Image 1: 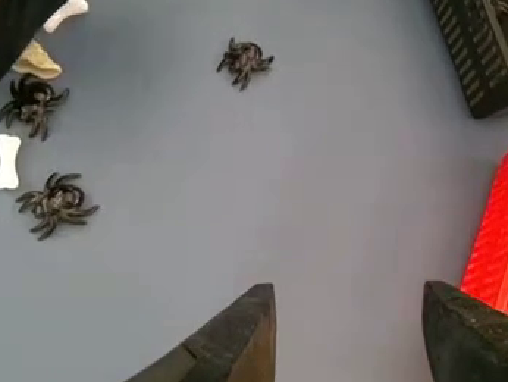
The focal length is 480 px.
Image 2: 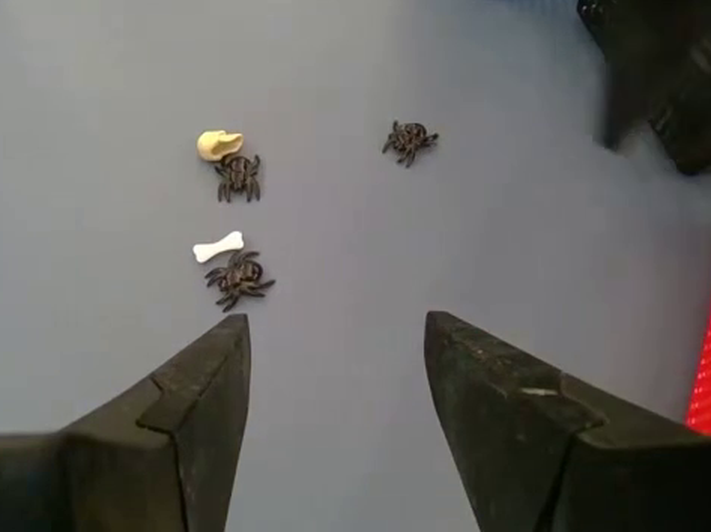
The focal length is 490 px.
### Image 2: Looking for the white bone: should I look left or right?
Left.

